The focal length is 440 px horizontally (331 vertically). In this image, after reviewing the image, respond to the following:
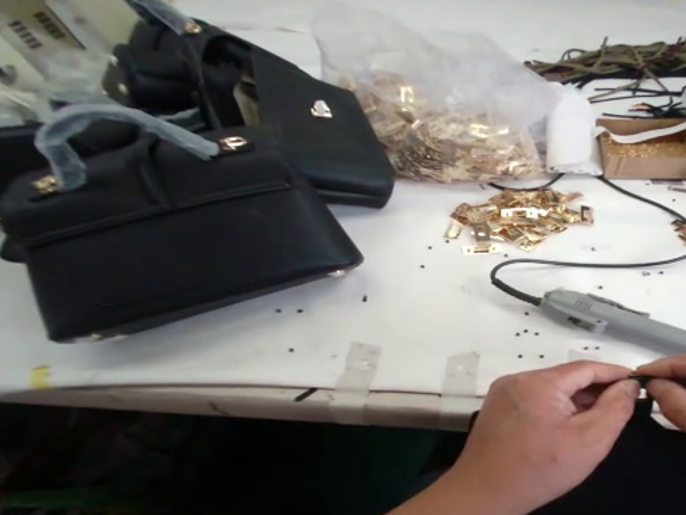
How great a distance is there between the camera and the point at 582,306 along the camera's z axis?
36.2cm

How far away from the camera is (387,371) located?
0.410 metres

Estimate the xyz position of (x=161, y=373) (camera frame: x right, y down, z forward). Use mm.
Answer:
(-152, 143, 484)

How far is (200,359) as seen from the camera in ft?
1.598

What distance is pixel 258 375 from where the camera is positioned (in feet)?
1.476

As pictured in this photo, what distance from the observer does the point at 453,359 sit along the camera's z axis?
39.9cm

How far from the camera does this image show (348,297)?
1.636ft

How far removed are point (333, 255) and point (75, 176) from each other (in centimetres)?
21.5

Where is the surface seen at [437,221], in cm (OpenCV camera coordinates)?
(11.4, -6.1, 56.3)

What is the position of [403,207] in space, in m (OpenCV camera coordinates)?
(0.078, -0.087, 0.606)

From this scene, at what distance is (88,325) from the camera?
1.569ft

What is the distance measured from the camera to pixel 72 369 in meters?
0.517

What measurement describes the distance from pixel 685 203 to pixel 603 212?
11.9 centimetres

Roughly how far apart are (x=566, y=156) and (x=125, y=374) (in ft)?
1.896

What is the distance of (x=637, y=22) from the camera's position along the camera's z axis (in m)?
0.881

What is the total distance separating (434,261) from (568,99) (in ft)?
1.255
